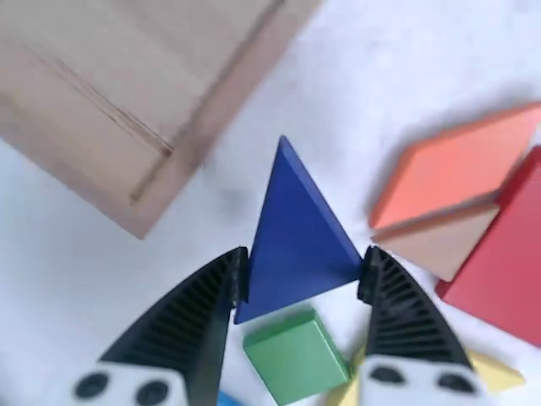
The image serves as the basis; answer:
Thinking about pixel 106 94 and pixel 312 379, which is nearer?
pixel 106 94

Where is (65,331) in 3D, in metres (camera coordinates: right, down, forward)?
(-0.093, 0.056, 0.167)

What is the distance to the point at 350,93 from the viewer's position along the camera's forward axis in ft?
0.442

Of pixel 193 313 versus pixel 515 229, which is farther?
pixel 515 229

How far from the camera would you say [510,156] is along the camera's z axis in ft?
0.434

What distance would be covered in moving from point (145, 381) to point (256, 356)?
3.55 inches

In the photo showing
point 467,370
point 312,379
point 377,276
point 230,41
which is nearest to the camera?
point 467,370

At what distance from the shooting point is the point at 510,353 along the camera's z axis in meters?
0.165

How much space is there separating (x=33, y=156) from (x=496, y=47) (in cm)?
17.0

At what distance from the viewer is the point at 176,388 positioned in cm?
7.3

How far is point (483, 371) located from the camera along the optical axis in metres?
0.158

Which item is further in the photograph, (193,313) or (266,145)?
(266,145)

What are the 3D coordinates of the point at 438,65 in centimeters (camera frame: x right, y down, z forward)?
(5.5, -4.7, 13.1)

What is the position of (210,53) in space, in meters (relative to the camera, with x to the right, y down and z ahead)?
(-0.023, -0.051, 0.131)

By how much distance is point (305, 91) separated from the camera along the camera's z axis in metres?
0.135

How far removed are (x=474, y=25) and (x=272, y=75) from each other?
0.069 m

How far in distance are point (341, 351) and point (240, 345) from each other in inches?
1.73

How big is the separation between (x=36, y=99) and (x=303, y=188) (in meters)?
0.104

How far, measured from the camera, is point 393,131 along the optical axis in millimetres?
138

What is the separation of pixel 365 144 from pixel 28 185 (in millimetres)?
130

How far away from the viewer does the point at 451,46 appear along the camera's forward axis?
0.129 meters

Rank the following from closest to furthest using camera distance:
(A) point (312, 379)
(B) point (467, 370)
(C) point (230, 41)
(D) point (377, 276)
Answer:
(B) point (467, 370) < (D) point (377, 276) < (C) point (230, 41) < (A) point (312, 379)

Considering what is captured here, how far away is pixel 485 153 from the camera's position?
0.132 m
